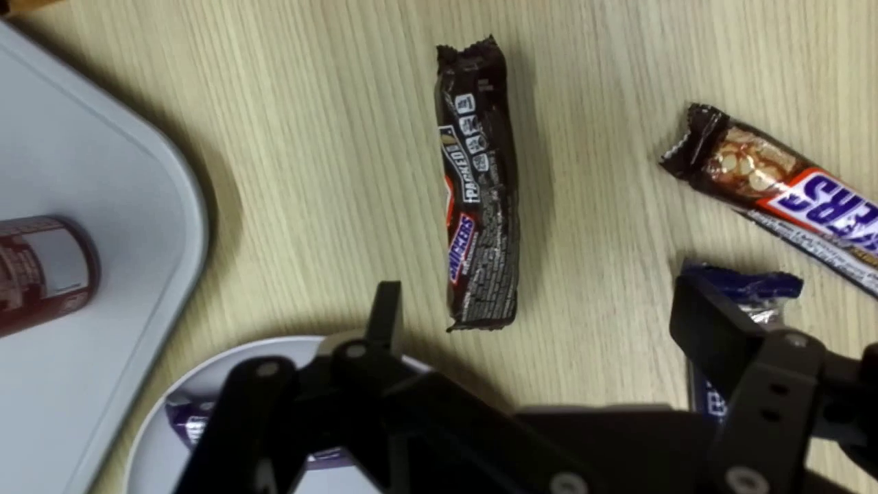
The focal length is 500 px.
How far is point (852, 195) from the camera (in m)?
0.183
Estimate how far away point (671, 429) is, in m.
0.089
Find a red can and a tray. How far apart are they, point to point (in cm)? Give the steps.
Red can: pixel (46, 252), depth ≈ 25.3 cm
Tray: pixel (96, 170), depth ≈ 27.1 cm
Difference in the image plane ≈ 4.6 cm
Depth difference = 27.1 − 25.3 = 1.8 cm
Distance = √(difference in the image plane² + depth difference²) = √(4.6² + 1.8²) = 4.9 cm
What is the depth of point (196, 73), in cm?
25.2
